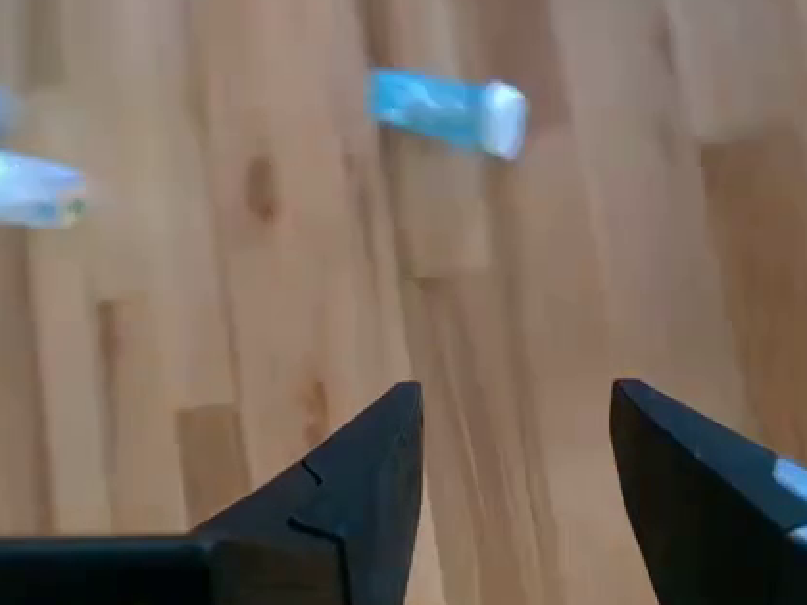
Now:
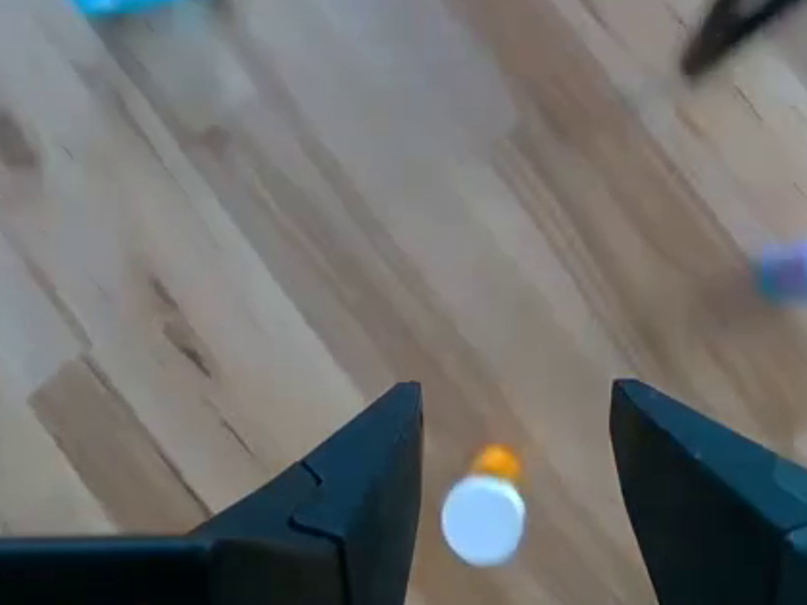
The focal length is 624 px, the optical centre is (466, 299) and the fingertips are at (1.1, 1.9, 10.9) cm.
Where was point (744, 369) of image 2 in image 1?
out of view
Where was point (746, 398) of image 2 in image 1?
out of view
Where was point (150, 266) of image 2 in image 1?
[320, 367]
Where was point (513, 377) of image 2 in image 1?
out of view
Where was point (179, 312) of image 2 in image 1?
[325, 415]
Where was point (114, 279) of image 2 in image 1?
[285, 359]
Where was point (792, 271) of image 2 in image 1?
out of view
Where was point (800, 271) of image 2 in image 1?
out of view
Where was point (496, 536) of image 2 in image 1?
out of view
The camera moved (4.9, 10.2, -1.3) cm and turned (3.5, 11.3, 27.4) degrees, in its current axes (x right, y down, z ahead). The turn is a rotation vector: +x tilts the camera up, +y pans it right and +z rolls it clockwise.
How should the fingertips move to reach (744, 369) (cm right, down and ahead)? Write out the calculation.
Match in image 1: out of view, so can't triangulate
Depth ≈ 24.7 cm
Right of the camera = (x - centre x) × depth / focal length = (744 - 466) × 24.7 / 624 = 11.0 cm
Down from the camera = (y - centre y) × depth / focal length = (369 - 299) × 24.7 / 624 = 2.8 cm
From the fingertips = (right, down, depth) - fingertips = (11.0, 2.8, 24.7) - (1.1, 1.9, 10.9) = (9.9, 0.9, 13.8) cm
Between the fingers? no
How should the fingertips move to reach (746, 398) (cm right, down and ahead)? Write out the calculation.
Match in image 1: out of view, so can't triangulate
Depth ≈ 24.7 cm
Right of the camera = (x - centre x) × depth / focal length = (746 - 466) × 24.7 / 624 = 11.1 cm
Down from the camera = (y - centre y) × depth / focal length = (398 - 299) × 24.7 / 624 = 3.9 cm
From the fingertips = (right, down, depth) - fingertips = (11.1, 3.9, 24.7) - (1.1, 1.9, 10.9) = (10.0, 2.0, 13.8) cm
Between the fingers? no
